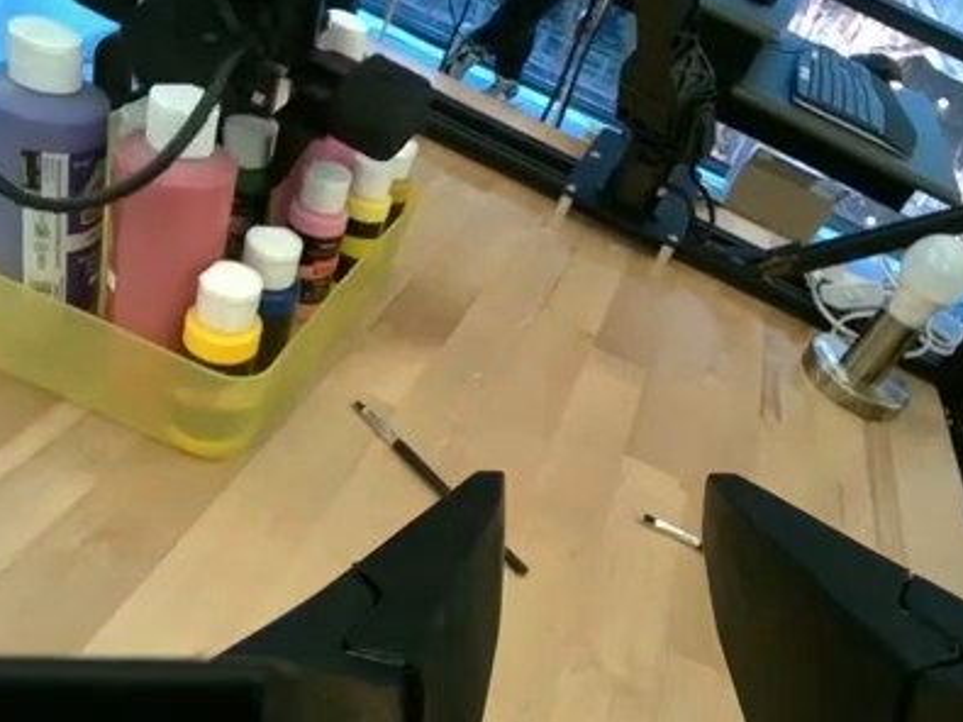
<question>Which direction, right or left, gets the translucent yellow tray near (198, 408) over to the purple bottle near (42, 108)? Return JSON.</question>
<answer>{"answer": "left"}</answer>
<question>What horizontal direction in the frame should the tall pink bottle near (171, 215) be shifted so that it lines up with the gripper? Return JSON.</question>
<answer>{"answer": "right"}</answer>
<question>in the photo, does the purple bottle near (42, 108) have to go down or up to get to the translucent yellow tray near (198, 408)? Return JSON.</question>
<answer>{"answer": "down"}</answer>
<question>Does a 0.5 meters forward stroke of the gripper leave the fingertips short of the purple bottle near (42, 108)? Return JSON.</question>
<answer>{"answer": false}</answer>
